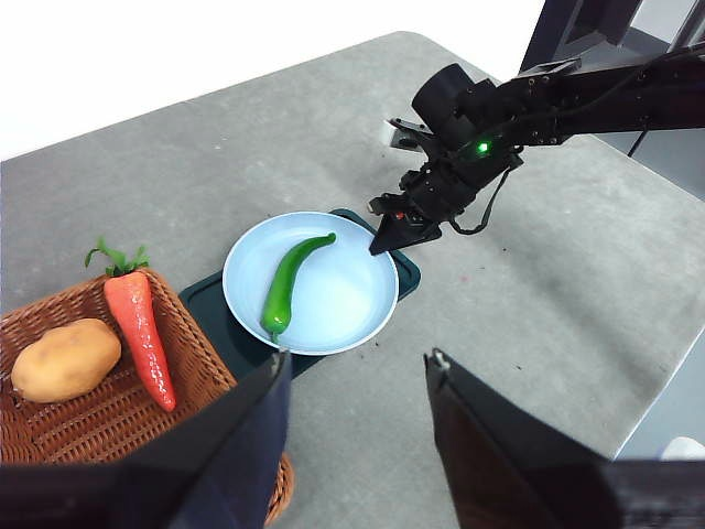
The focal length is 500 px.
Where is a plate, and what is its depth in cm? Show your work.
Position in the image: (346, 287)
Edges: (223, 283), (398, 283)
Apparent size = 398 - 223 = 175 px
Real size ≈ 20.6 cm
Depth = focal length × real size / apparent size = 500 × 20.6 / 175 = 58.9 cm
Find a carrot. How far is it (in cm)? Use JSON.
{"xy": [128, 294], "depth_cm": 48.2}
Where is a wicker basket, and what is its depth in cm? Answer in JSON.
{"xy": [96, 427], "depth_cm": 46.2}
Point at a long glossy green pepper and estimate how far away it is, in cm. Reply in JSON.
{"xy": [275, 320], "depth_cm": 54.5}
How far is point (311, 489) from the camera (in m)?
0.461
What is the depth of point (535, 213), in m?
0.762
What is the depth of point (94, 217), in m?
0.636
